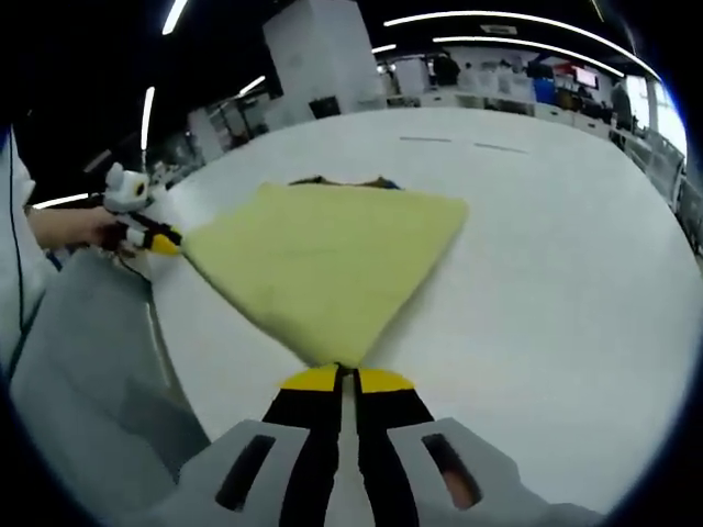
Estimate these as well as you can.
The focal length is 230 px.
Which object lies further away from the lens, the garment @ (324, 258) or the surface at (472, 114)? surface at (472, 114)
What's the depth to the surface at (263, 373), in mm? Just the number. 138
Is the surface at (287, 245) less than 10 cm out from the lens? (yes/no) no
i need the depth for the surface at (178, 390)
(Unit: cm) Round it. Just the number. 14
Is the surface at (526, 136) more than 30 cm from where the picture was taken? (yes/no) yes
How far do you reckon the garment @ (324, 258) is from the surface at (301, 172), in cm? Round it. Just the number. 31
